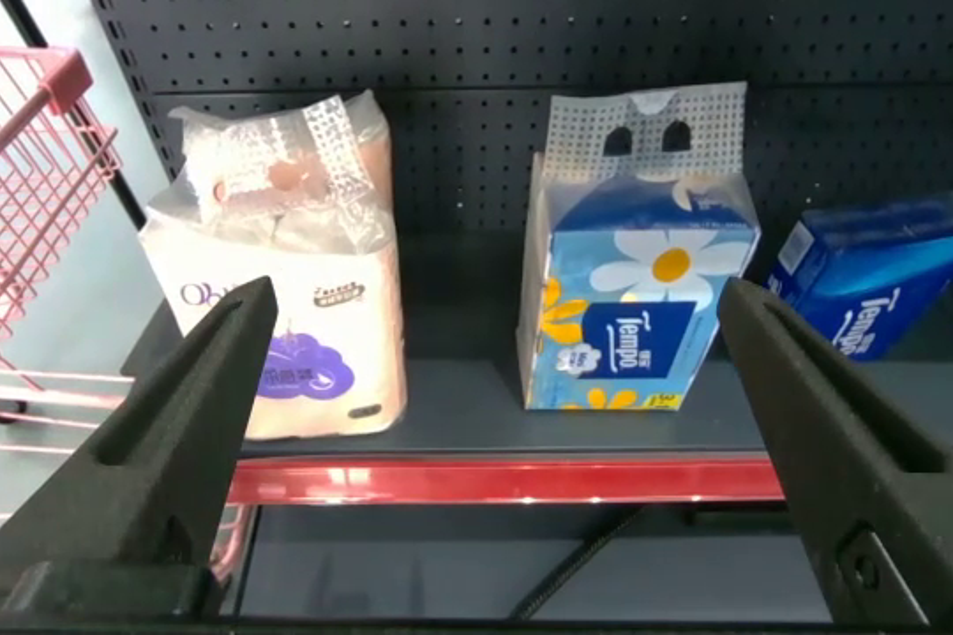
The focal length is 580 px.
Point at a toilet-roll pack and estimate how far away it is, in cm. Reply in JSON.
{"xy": [285, 265], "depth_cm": 36.8}
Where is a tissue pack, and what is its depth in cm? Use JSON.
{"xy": [646, 290], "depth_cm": 39.7}
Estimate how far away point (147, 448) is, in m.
0.082
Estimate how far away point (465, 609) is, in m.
0.773
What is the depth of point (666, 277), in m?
0.389
